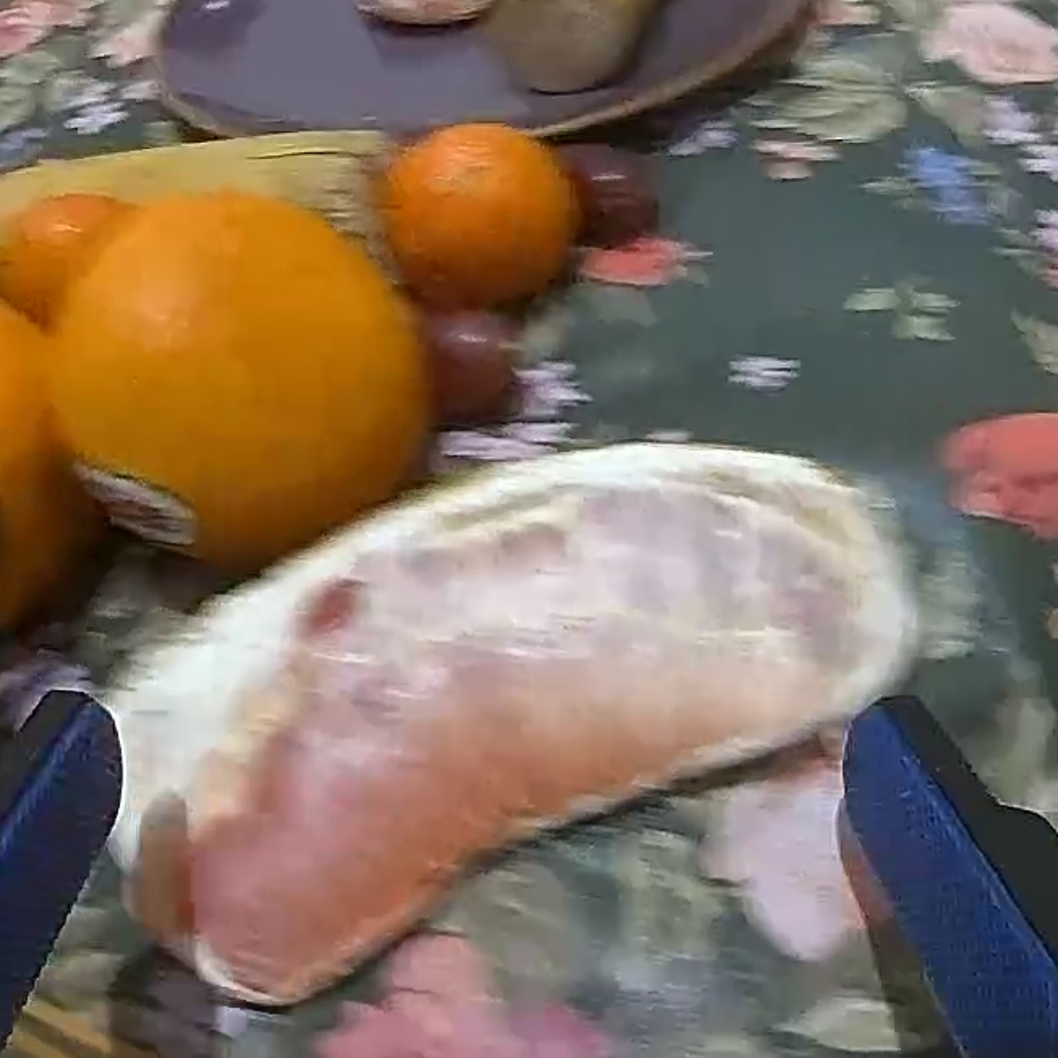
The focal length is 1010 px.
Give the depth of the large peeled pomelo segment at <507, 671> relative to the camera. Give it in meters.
0.13 m.
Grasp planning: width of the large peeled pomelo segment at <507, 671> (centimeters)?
5 cm.
